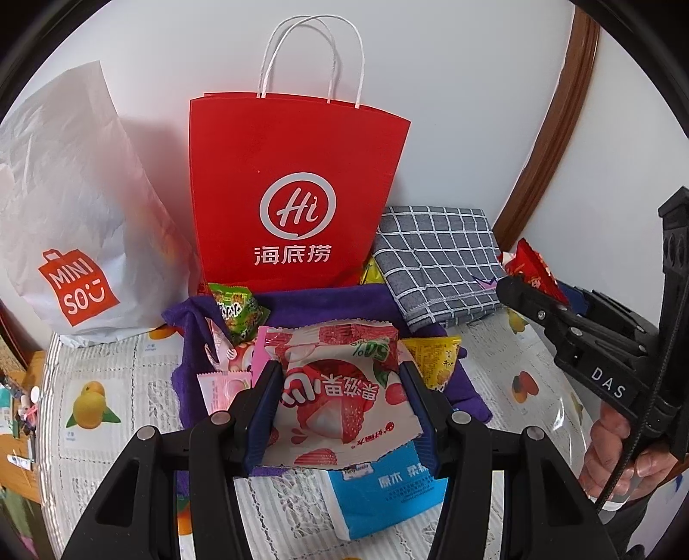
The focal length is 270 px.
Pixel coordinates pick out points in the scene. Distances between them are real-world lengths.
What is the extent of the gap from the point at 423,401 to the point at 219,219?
25.2 cm

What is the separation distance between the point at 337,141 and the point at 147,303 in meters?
0.273

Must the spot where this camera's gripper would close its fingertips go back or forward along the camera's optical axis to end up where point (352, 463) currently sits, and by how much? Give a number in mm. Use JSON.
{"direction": "back", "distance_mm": 51}

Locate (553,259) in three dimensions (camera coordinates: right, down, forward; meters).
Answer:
(0.537, -0.099, 0.500)

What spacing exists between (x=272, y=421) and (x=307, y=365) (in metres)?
0.027

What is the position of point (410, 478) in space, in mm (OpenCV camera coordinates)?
(61, 155, 185)

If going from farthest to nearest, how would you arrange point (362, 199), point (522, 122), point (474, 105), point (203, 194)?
point (522, 122) → point (474, 105) → point (362, 199) → point (203, 194)

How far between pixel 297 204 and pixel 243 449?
0.247m

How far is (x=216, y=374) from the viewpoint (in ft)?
0.747

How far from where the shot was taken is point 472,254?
49.4cm

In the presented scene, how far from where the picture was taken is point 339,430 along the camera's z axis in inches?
3.55

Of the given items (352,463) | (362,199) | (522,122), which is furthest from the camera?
(522,122)

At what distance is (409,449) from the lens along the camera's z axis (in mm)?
205

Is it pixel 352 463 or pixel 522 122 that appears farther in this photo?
pixel 522 122

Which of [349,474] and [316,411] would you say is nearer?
[316,411]

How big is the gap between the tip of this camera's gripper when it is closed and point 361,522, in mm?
146

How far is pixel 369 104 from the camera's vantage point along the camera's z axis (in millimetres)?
301

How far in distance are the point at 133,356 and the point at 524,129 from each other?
0.826 meters

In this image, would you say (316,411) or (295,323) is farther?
(295,323)

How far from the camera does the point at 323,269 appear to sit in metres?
0.353

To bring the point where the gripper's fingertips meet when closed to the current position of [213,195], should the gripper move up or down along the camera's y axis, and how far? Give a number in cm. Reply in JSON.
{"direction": "up", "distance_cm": 13.6}

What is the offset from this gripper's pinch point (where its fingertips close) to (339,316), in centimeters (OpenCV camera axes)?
(0.0, -1.0, 24.3)

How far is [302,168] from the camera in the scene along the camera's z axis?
238 millimetres

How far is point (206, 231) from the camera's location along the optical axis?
0.821 ft

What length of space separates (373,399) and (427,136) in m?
0.436

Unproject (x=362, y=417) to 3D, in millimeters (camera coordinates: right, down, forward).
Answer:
(9, 45, 94)

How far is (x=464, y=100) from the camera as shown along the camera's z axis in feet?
1.062
